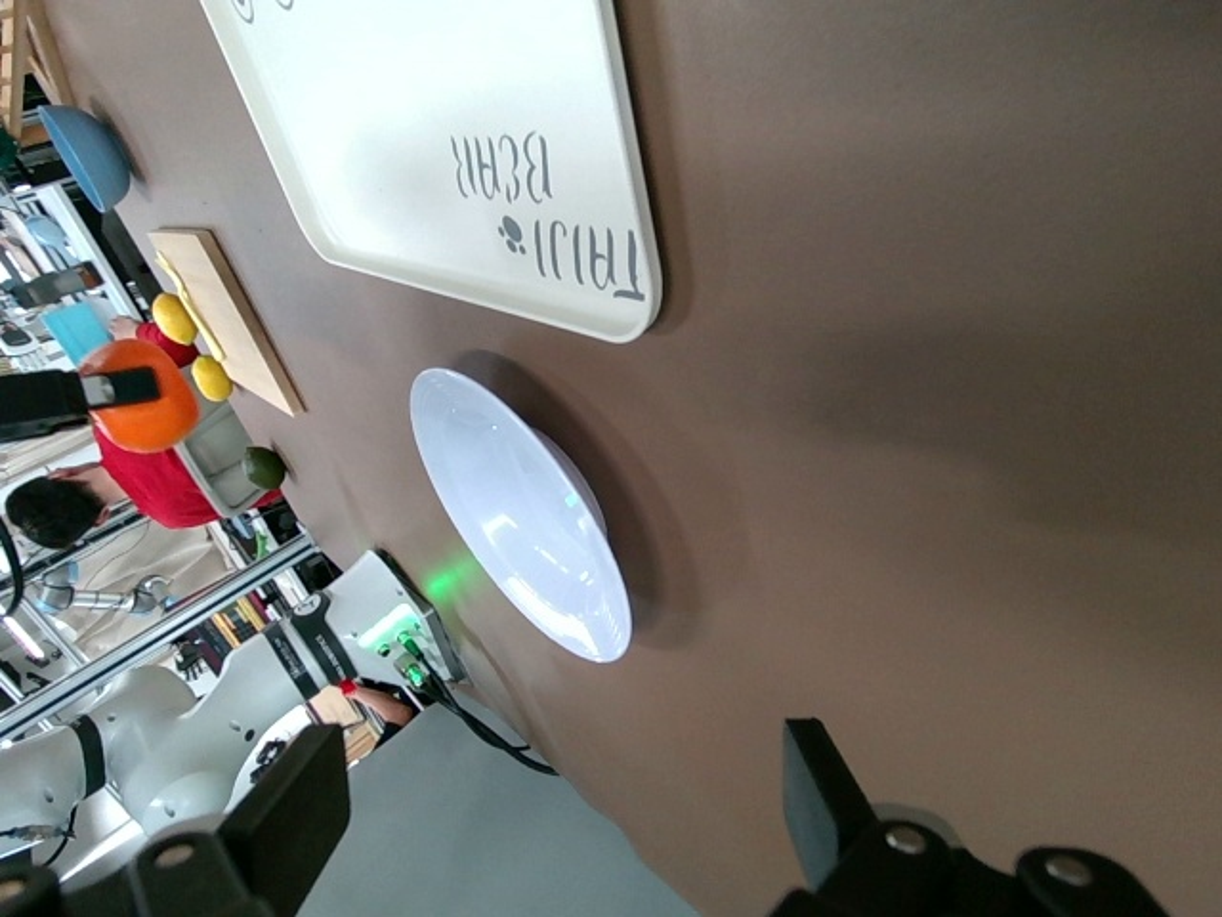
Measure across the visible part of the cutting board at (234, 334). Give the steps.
True size: about 24.5 cm
Edge pixels: (176, 229), (274, 405)
Apparent size = sqrt((274 - 176)^2 + (405 - 229)^2) = 201 px
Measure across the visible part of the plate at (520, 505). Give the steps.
True size: about 20.8 cm
Edge pixels: (426, 373), (623, 650)
Apparent size = sqrt((623 - 426)^2 + (650 - 373)^2) = 340 px
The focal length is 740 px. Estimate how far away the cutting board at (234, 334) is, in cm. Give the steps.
Depth = focal length * true size / apparent size = 740 * 24.5 / 201 = 90.2 cm
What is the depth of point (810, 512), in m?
0.30
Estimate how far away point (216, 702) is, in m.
0.88
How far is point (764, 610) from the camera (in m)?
0.37
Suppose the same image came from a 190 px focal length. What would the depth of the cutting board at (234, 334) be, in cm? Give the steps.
Depth = focal length * true size / apparent size = 190 * 24.5 / 201 = 23.2 cm
